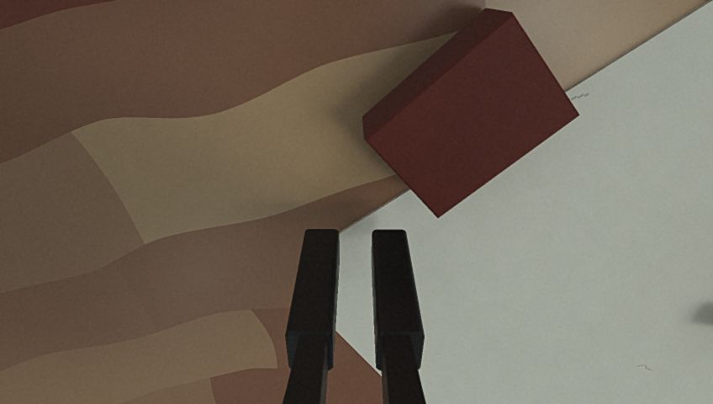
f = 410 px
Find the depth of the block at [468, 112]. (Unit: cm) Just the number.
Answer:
9.0
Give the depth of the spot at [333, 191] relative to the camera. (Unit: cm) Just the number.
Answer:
12.2
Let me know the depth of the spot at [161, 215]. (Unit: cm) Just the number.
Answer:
12.5
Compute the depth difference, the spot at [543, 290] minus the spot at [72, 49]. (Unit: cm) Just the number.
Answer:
3.5
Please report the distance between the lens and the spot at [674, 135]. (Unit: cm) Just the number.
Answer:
11.4
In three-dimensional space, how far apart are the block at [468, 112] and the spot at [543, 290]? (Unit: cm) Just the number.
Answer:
7.8
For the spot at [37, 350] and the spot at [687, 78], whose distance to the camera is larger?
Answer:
spot at [37, 350]
